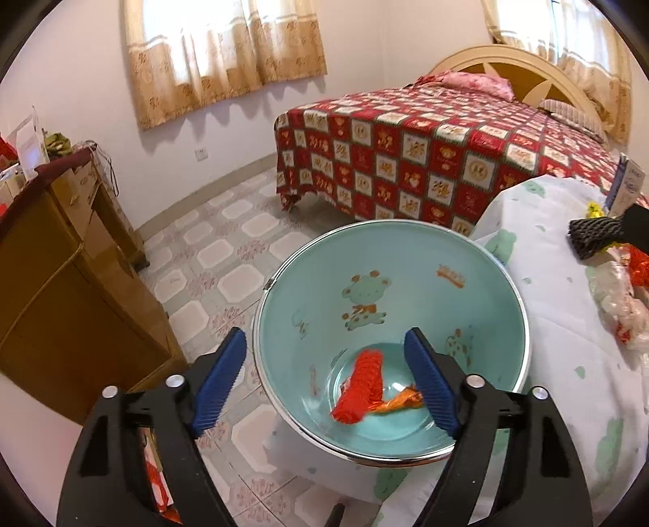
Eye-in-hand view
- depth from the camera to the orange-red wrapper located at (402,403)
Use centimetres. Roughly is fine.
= 29
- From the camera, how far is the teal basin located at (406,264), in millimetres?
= 276
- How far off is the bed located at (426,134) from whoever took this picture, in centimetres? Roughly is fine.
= 56
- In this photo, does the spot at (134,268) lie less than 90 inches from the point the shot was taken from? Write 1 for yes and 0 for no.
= 1
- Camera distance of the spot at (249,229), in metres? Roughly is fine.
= 1.34
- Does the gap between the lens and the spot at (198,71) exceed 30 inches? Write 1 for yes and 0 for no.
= 1
